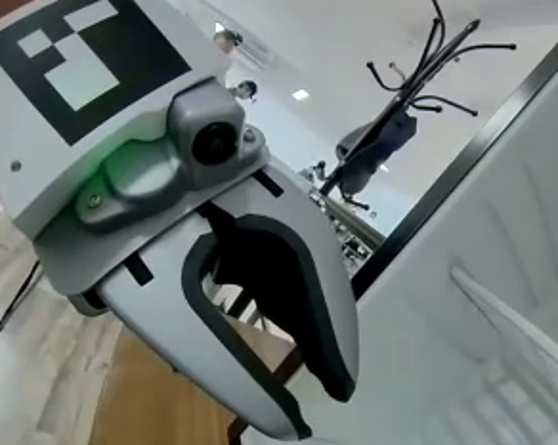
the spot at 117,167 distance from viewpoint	13 cm
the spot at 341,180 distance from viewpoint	89 cm
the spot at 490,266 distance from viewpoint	19 cm
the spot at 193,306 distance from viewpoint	12 cm
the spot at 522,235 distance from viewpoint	19 cm
